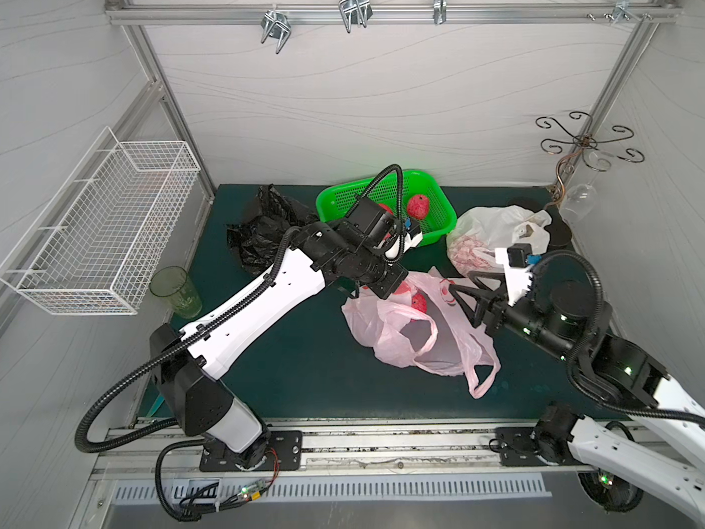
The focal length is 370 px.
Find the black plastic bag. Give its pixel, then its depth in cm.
(271, 220), 97.6 cm
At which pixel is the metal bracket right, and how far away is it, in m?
(621, 7), 0.783 m
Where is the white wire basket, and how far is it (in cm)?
(97, 240), 70.4 cm
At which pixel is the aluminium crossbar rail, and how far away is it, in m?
(116, 13), 0.790 m
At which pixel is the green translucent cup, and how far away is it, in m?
(169, 282), 0.858 m
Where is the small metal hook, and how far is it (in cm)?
(440, 12), 80.2 cm
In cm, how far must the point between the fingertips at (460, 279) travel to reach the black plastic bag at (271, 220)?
54.7
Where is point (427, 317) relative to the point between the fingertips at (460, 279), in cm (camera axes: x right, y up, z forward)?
-6.3, -6.3, -1.9
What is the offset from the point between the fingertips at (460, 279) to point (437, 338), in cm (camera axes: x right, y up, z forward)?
-4.9, -9.1, -4.6
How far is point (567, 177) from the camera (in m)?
1.22
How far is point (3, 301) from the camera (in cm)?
53.2
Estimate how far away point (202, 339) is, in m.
0.43
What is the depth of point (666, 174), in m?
0.82
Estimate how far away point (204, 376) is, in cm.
40.2
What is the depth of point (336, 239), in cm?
51.8
